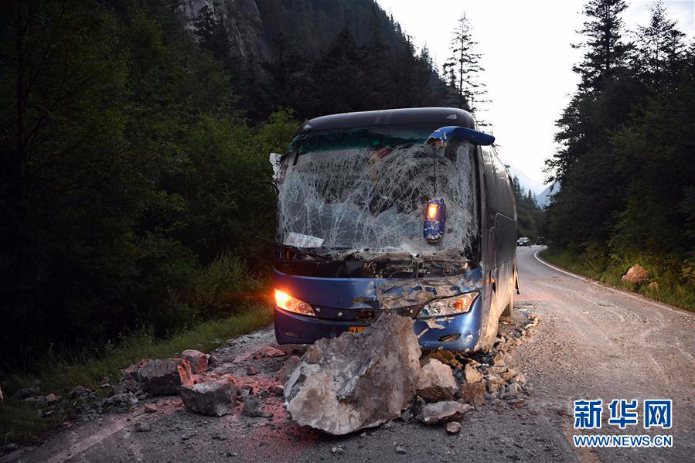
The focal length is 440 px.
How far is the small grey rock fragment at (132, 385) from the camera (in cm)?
455.9
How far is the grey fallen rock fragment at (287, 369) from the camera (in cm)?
473.0
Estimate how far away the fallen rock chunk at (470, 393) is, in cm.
401.6
